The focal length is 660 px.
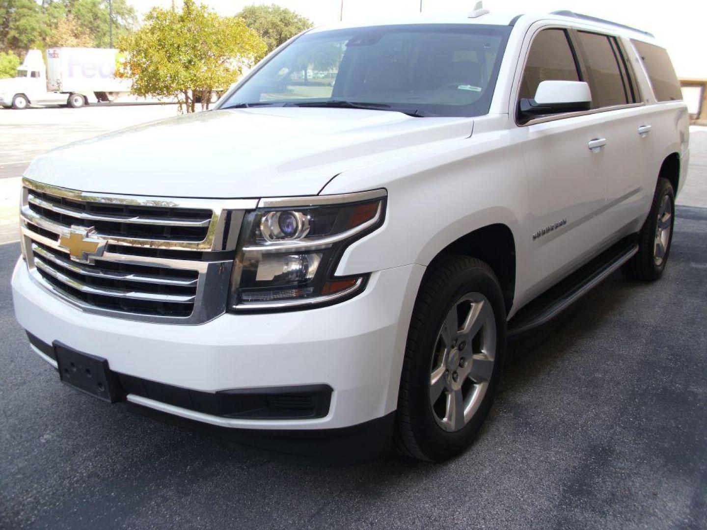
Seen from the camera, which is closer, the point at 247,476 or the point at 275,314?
the point at 275,314

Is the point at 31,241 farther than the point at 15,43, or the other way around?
the point at 15,43

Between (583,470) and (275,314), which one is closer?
(275,314)

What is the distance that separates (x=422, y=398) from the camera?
2.41 m

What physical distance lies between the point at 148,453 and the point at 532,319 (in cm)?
193

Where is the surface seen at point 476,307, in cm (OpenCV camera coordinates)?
(51, 18, 274)

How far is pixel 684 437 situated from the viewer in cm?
300

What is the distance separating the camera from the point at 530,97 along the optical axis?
3.26 meters

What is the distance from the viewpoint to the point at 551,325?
14.7 feet

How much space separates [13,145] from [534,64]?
15.4 metres

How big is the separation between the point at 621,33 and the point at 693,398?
265 centimetres

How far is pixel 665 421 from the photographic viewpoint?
314 centimetres

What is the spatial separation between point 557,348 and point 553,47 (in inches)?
69.5

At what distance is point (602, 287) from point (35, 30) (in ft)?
227

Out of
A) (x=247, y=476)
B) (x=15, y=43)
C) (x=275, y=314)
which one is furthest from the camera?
(x=15, y=43)

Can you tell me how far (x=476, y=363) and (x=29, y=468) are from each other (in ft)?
6.29

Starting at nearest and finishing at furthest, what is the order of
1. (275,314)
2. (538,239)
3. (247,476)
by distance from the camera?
(275,314) → (247,476) → (538,239)

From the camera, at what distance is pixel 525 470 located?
2.70m

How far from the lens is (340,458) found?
2.25m

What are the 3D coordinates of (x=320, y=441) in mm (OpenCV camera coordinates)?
(-111, 590, 2195)

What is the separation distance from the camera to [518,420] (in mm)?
3117

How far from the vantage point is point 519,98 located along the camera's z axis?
315 cm

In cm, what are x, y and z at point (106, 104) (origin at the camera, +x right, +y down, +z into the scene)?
(-1478, -964, 3944)
